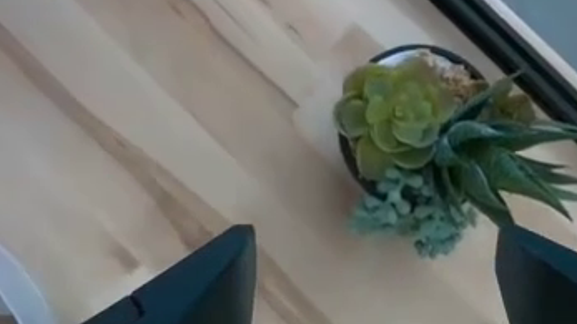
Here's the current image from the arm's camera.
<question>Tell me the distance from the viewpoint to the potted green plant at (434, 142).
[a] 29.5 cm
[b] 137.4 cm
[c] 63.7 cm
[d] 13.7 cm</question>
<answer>[a]</answer>
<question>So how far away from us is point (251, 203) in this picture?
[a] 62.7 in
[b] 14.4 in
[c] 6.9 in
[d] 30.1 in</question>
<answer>[b]</answer>
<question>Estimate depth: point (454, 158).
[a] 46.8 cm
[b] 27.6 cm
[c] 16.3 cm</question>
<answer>[b]</answer>
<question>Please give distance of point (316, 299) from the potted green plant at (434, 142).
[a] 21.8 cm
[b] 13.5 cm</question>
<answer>[b]</answer>
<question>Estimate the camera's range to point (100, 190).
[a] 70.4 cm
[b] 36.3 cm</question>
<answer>[b]</answer>
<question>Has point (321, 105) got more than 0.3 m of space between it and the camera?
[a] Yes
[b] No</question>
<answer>[a]</answer>
